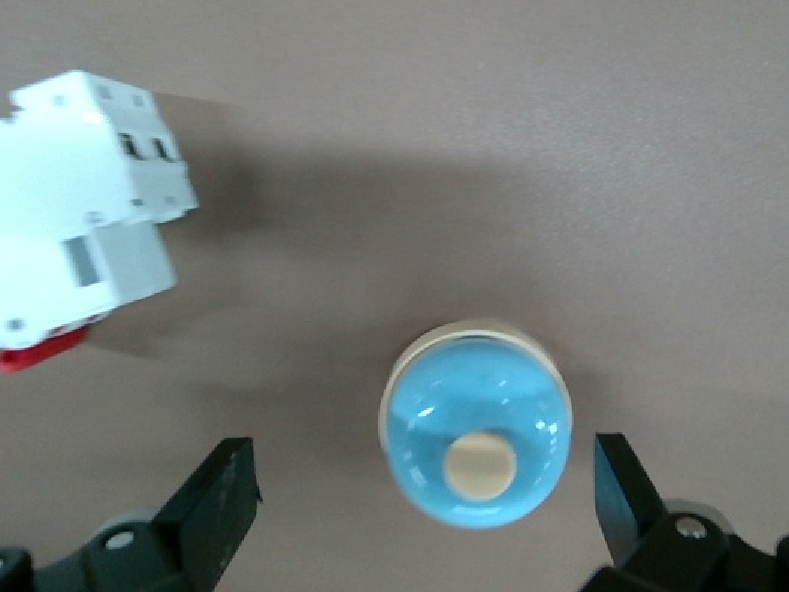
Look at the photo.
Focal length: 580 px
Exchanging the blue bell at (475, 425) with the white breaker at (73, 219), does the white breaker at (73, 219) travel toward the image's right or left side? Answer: Right.
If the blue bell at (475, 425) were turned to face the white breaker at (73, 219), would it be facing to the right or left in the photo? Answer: Left.
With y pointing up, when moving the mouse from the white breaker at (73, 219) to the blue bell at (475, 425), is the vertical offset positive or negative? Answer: Negative.
